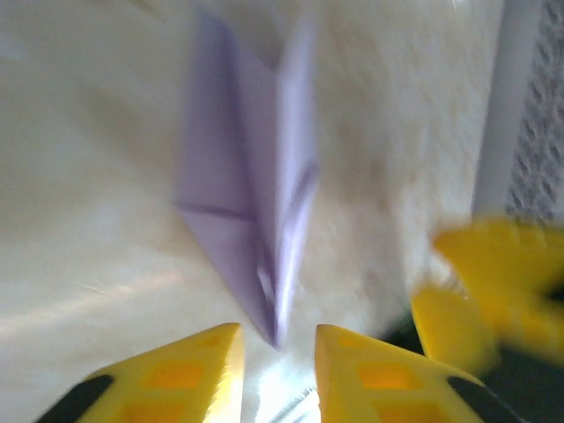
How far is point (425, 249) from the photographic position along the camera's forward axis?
0.449 metres

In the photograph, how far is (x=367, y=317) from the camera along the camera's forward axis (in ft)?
1.175

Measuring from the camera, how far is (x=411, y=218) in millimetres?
397

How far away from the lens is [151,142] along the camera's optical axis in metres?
0.155

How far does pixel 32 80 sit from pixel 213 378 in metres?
0.120

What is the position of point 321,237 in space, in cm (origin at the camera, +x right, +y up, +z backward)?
(3.5, -1.8, -26.9)

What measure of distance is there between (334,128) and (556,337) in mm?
182

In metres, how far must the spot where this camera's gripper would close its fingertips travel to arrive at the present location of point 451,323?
0.075

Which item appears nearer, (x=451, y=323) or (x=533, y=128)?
(x=451, y=323)

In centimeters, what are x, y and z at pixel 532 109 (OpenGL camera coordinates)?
(42.3, 17.3, -56.5)

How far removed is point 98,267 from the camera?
0.485 ft

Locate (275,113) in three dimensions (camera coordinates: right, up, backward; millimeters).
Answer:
(-1, 61, -209)

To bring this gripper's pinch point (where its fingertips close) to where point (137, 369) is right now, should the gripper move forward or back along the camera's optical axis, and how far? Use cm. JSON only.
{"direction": "back", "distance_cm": 2.6}

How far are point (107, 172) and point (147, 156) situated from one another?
0.74 inches

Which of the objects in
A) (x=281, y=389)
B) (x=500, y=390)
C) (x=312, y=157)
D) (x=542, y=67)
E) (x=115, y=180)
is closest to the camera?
(x=500, y=390)

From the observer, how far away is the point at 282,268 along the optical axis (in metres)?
0.235

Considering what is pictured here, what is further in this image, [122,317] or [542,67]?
[542,67]

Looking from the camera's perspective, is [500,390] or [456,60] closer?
[500,390]

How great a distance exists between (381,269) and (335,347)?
0.301 metres

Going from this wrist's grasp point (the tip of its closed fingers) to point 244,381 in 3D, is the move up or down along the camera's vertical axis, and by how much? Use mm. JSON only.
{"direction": "down", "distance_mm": 78}

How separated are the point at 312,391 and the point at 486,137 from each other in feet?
1.691

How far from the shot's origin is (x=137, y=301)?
164mm

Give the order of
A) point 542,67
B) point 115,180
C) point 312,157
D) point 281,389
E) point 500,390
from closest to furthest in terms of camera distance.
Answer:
point 500,390
point 115,180
point 312,157
point 281,389
point 542,67

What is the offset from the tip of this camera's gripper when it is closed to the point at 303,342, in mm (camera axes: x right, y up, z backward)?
(21, -68, -183)

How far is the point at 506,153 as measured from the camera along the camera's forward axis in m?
0.598

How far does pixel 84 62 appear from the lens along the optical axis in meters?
0.130

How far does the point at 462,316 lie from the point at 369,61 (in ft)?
0.710
